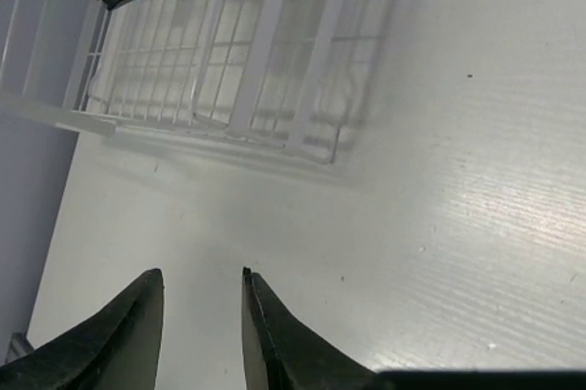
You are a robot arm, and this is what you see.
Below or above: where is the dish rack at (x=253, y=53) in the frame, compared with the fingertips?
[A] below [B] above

[B]

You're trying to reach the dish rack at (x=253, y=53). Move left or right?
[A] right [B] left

[A]

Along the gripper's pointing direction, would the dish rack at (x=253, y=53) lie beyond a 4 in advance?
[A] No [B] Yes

[B]

